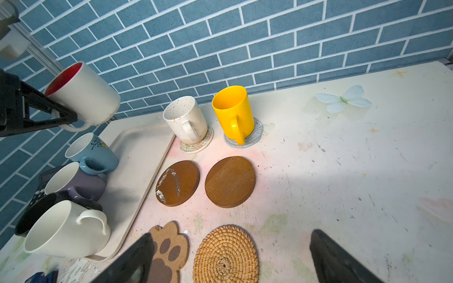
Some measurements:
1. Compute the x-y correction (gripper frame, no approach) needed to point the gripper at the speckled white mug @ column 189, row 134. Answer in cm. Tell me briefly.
Move the gripper 8.9 cm left and 5.0 cm down.
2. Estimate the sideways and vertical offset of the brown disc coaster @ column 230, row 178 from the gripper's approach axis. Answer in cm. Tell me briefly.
The gripper should go 0.3 cm right and 11.8 cm down.
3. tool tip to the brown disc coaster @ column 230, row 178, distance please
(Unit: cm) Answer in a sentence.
The brown disc coaster @ column 230, row 178 sits 24.2 cm from the gripper's fingertips.
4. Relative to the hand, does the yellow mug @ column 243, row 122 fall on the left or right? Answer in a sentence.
For alignment with the yellow mug @ column 243, row 122, the direction of travel is right.
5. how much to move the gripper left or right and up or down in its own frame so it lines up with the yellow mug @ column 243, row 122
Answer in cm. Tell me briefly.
It's 3.2 cm right and 2.5 cm down.
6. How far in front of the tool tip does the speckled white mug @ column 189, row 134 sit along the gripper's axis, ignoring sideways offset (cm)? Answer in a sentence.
Moving straight along its axis, the tool tip reaches the level of the speckled white mug @ column 189, row 134 after 27.6 cm.
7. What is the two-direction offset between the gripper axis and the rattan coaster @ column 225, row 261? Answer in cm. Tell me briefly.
You'd move 0.6 cm left and 17.8 cm down.
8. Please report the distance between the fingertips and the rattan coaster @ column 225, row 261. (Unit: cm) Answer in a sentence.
Measured at the fingertips, my distance to the rattan coaster @ column 225, row 261 is 19.9 cm.
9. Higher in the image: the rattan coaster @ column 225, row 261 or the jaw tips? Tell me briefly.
The jaw tips are higher in the image.
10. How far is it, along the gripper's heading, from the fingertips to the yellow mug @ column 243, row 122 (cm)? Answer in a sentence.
The approach depth from the fingertips to the yellow mug @ column 243, row 122 is about 27.8 cm.
